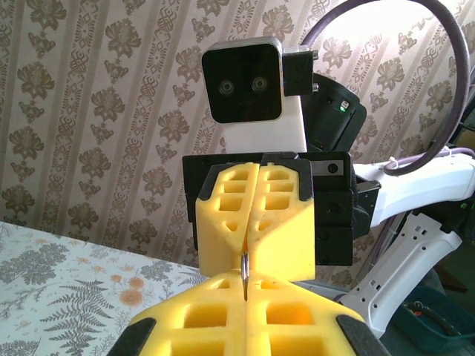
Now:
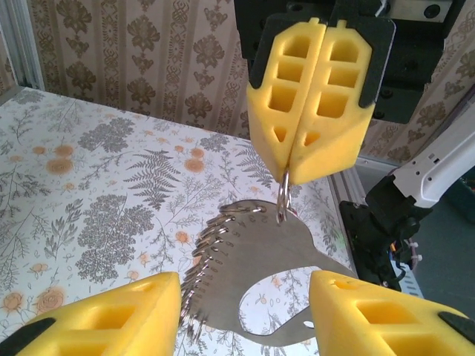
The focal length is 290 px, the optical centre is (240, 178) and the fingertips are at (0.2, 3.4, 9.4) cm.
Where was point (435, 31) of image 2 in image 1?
[340, 183]
